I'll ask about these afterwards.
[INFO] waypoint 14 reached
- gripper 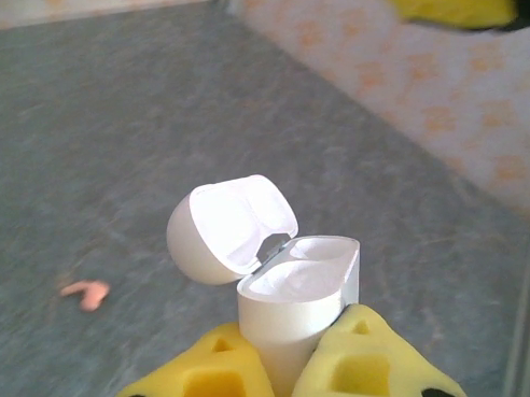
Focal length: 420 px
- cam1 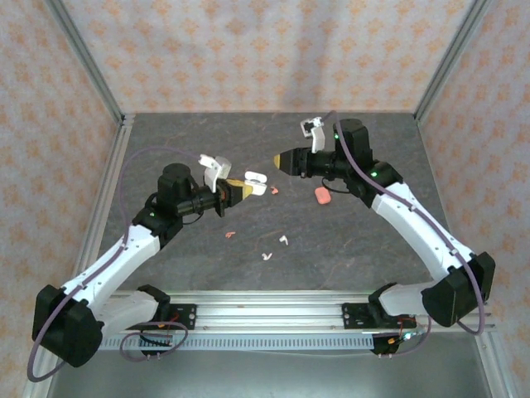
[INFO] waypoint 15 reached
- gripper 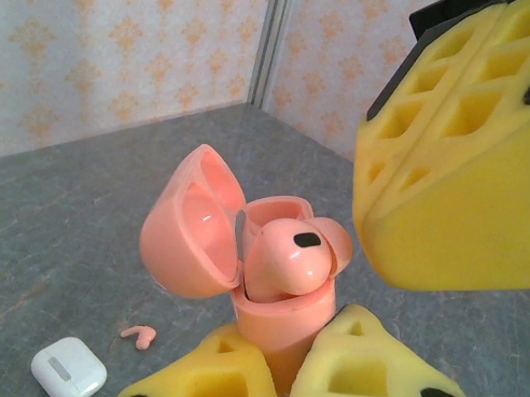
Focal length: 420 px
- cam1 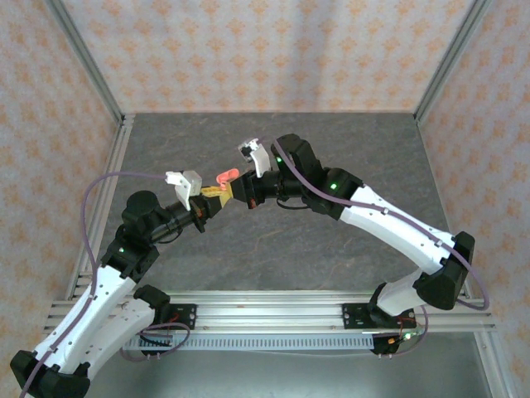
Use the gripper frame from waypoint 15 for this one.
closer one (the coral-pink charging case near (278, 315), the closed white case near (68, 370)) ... coral-pink charging case
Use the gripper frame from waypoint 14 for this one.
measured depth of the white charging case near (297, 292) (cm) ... 8.3
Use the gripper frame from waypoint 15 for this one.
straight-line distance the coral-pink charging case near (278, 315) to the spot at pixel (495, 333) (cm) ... 57.3
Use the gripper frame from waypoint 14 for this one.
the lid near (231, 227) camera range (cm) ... 9.4
